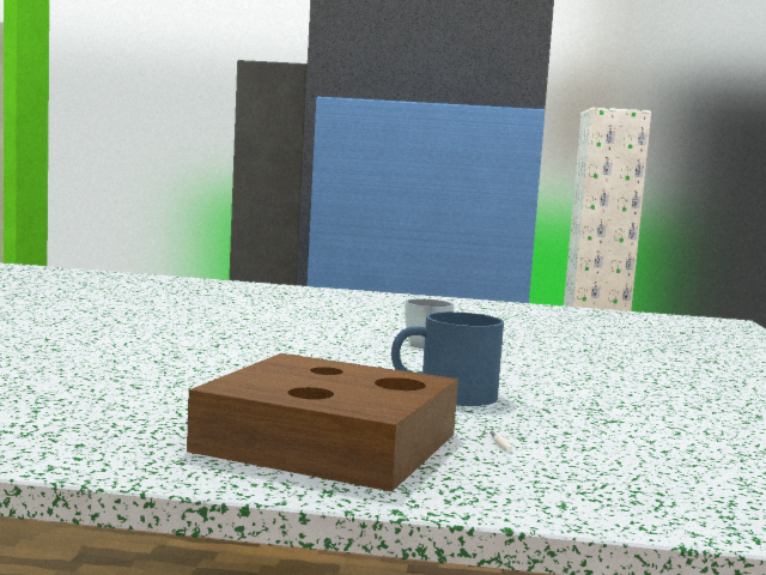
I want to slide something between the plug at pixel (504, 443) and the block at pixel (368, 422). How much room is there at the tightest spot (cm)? 3 cm.
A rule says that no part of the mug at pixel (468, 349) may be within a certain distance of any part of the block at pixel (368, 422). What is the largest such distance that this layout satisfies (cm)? 10 cm.
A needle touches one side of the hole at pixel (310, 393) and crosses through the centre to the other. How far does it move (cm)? 4 cm.
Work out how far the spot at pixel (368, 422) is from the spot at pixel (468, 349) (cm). 27 cm.
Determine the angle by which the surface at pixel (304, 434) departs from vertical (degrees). 0 deg.
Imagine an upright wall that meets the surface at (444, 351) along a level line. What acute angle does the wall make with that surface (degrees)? 0 deg.
